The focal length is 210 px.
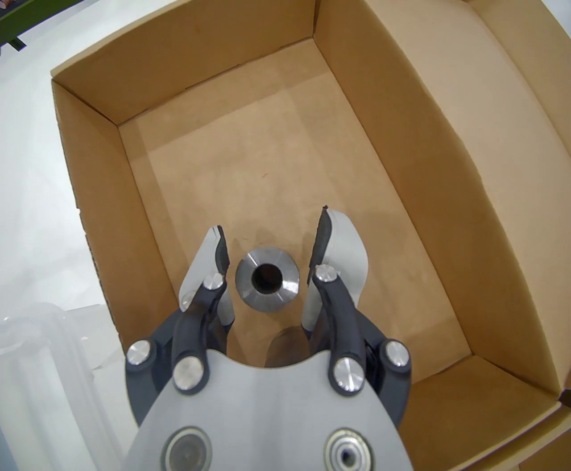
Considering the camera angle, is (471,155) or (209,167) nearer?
(471,155)

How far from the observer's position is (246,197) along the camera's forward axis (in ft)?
0.588

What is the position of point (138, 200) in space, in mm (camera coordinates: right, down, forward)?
(-119, -22, 182)

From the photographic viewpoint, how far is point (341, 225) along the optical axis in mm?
105

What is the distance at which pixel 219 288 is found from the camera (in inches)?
3.38

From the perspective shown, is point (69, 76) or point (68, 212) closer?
point (69, 76)

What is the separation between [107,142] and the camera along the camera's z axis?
0.172m

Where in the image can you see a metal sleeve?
(267,279)

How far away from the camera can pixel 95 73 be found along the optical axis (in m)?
0.146

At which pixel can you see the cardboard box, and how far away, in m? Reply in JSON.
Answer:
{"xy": [249, 146], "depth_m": 0.184}

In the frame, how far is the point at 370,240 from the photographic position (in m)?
0.168

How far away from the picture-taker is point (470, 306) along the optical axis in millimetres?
140

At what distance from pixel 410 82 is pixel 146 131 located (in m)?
0.212

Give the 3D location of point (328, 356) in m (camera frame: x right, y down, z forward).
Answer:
(0.015, 0.039, 0.062)

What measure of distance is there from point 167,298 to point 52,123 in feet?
0.737

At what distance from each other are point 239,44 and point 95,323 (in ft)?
0.885

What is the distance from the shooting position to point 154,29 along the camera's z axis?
0.449ft

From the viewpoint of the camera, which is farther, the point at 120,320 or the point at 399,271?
the point at 399,271

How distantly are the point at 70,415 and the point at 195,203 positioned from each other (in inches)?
8.98
